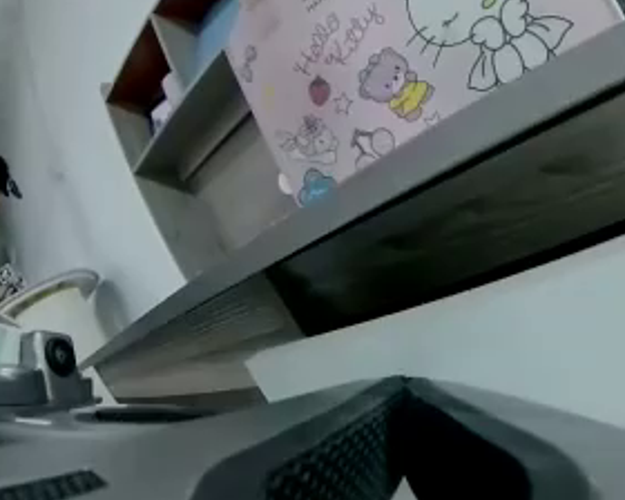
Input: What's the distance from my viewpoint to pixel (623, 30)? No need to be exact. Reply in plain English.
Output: Pixel (623, 30) has a depth from the camera of 4 cm.
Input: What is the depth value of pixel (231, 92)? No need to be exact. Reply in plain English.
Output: Relative to the camera, pixel (231, 92) sits at a depth of 65 cm.
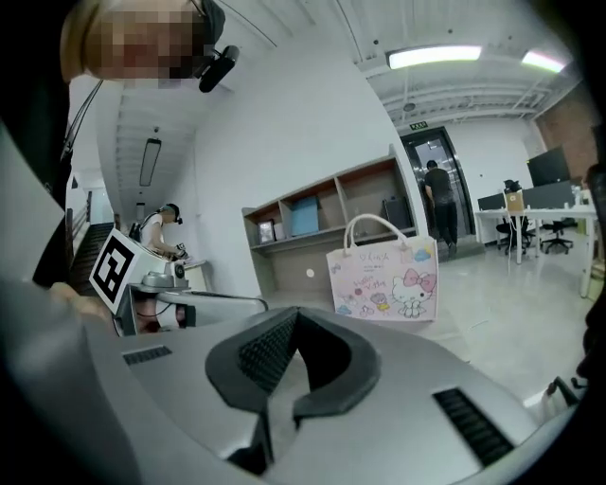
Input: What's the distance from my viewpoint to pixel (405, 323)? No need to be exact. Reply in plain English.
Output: Pixel (405, 323) has a depth from the camera of 35 cm.
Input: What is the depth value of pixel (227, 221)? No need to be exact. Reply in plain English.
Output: Relative to the camera, pixel (227, 221) sits at a depth of 119 cm.
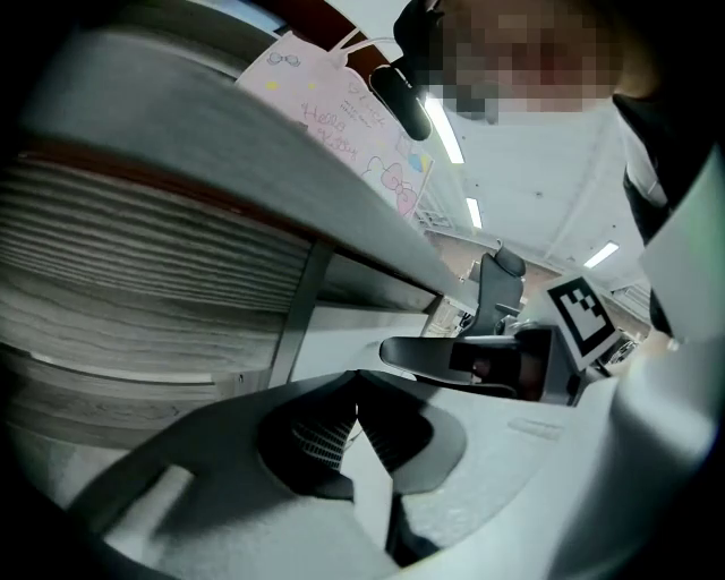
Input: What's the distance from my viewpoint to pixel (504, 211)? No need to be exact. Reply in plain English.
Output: Pixel (504, 211) has a depth from the camera of 279 cm.
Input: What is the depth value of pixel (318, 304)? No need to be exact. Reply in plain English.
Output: Relative to the camera, pixel (318, 304) sits at a depth of 9 cm.
